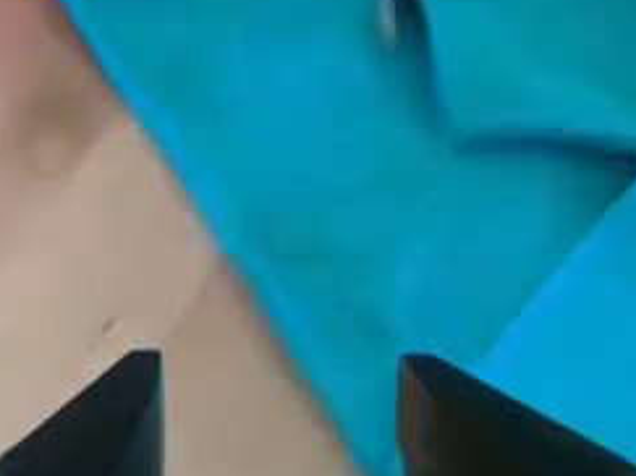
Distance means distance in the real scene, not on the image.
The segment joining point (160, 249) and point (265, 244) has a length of 0.028 m.
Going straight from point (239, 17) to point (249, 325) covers 0.110 m.
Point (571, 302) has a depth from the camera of 0.229 m.
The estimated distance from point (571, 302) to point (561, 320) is 0.007 m.
